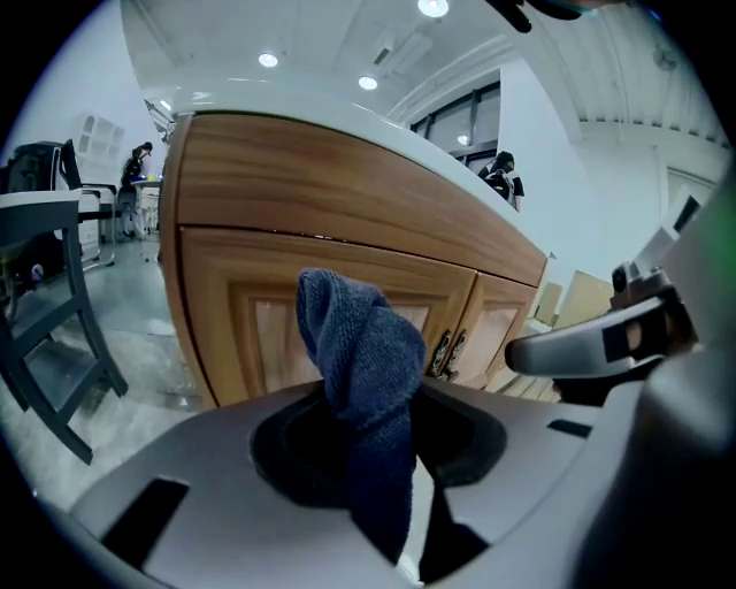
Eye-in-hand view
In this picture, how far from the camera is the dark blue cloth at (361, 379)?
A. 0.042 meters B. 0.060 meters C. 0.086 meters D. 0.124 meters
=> B
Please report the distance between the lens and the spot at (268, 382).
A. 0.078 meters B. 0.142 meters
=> B
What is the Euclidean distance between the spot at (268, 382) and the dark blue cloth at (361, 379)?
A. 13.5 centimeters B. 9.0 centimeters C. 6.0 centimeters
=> A
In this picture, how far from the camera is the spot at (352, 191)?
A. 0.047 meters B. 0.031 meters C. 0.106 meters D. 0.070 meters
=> C
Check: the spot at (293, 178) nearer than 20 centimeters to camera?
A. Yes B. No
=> A
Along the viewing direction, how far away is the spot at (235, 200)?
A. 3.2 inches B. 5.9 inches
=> A
